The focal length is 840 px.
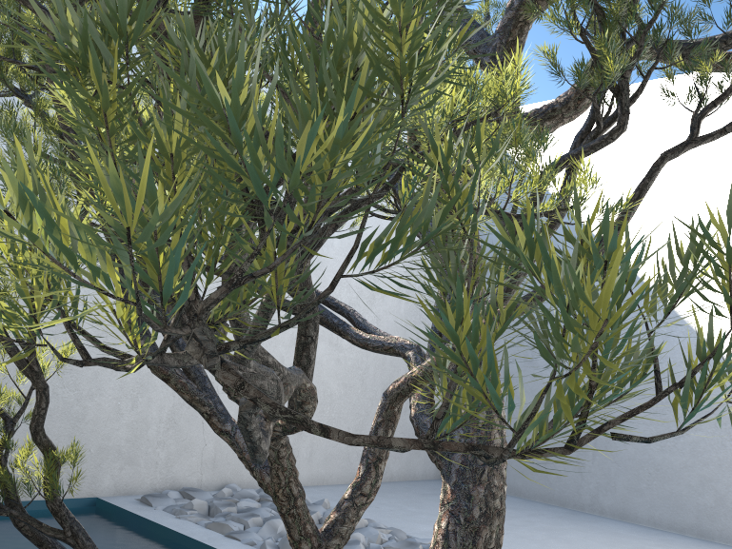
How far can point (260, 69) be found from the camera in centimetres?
33

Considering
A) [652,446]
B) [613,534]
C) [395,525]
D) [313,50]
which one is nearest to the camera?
[313,50]

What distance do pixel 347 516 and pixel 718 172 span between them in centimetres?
406

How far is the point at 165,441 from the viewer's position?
4.71 m

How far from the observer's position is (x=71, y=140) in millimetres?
1376

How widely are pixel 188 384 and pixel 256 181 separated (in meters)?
1.51

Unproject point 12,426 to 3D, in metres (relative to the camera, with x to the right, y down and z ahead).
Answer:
(-0.68, 0.29, 1.61)

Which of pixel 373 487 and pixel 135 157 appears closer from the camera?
pixel 135 157

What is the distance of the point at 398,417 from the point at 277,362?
70 cm

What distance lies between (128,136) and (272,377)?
418mm

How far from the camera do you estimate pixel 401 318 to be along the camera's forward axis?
19.6 ft

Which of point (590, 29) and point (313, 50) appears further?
point (590, 29)

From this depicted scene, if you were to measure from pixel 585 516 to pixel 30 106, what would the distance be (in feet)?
14.4

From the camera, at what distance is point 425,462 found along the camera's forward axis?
6132 millimetres

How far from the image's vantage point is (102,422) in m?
4.46

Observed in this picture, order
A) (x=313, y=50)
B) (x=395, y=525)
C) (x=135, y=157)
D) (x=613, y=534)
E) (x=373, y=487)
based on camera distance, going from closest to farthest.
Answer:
(x=135, y=157) < (x=313, y=50) < (x=373, y=487) < (x=395, y=525) < (x=613, y=534)

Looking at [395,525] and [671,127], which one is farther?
[671,127]

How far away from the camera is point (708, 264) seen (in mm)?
336

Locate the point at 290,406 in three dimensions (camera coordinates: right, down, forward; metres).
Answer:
(-0.12, 0.21, 1.36)

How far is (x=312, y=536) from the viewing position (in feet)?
5.39

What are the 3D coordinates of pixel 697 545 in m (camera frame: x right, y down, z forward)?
(1.80, 1.48, 4.54)

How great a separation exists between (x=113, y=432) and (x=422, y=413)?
116 inches

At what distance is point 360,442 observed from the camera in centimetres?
34
